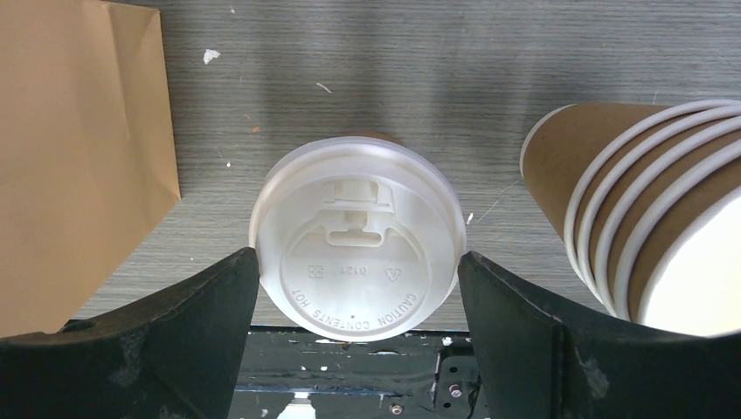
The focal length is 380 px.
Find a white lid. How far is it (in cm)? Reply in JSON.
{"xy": [358, 227], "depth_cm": 13.3}
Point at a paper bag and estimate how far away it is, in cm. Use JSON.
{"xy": [88, 170], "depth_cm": 14.6}
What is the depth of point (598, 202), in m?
0.131
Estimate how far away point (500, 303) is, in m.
0.106
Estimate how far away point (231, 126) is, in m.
0.226
